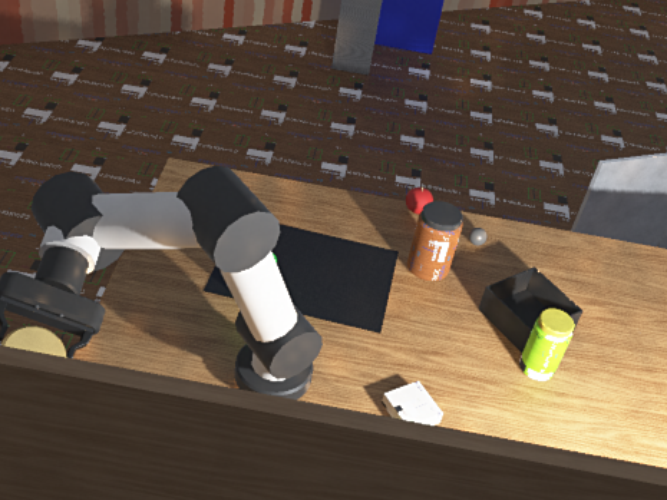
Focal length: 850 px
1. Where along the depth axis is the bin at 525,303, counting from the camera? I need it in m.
1.75
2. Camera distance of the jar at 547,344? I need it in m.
1.53
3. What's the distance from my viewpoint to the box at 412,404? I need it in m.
1.48
